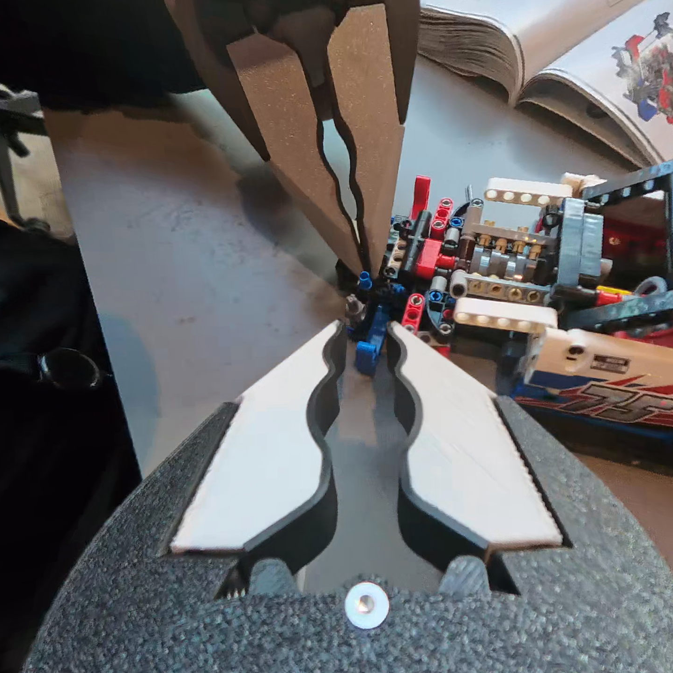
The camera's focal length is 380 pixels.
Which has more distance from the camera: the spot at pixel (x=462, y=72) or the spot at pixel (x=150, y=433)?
The spot at pixel (x=462, y=72).

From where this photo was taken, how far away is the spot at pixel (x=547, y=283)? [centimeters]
16.1 cm.

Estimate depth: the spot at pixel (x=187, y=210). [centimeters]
25.9 cm.

